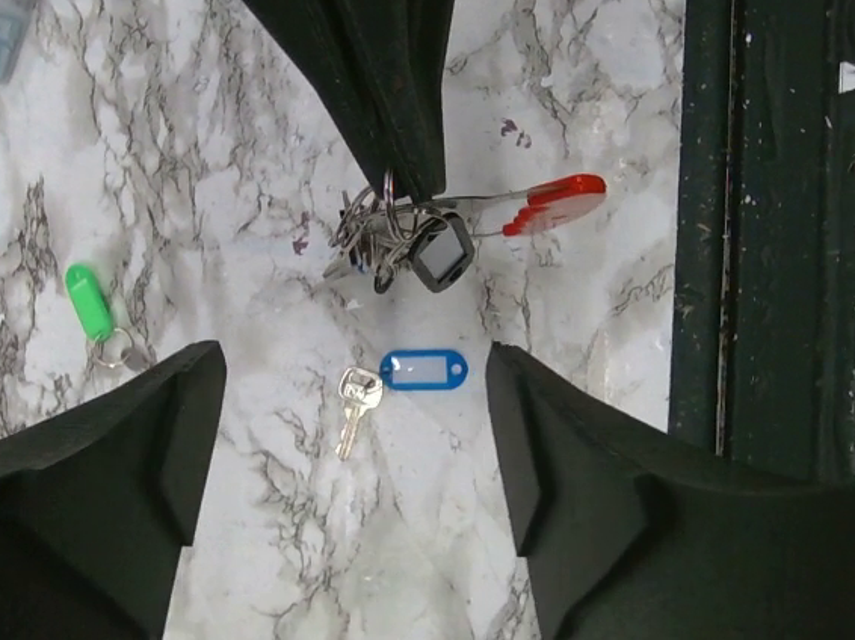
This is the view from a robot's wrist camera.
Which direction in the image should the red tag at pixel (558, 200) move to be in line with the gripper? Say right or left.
left
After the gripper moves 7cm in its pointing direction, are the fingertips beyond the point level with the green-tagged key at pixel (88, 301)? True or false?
false
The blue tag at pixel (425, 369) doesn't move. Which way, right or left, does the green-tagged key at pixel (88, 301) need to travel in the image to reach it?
right
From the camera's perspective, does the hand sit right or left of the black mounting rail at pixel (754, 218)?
left
